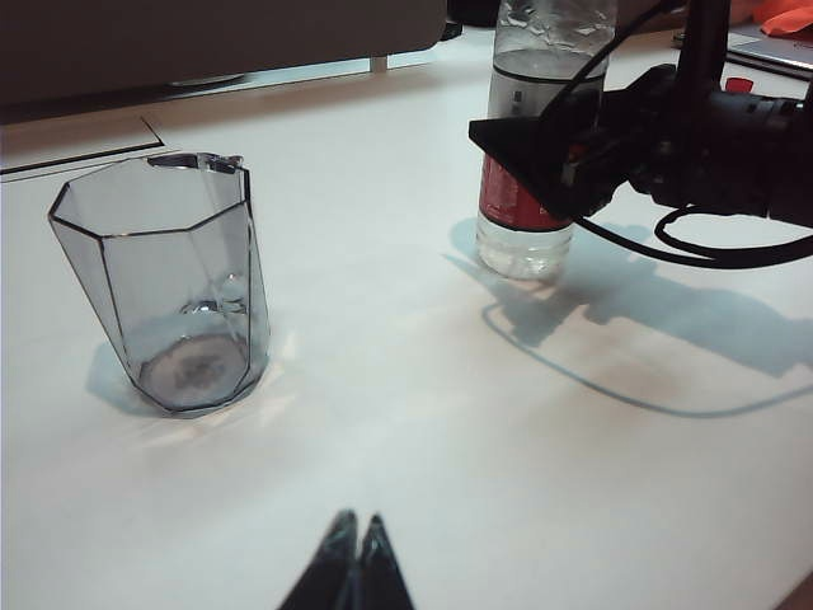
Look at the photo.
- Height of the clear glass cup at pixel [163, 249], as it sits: 0.10 m.
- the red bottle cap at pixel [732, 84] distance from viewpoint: 0.75 m.
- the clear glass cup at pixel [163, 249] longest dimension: 0.12 m.
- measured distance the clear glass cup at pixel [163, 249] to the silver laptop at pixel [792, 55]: 0.98 m.
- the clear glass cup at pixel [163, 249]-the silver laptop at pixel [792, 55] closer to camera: The clear glass cup.
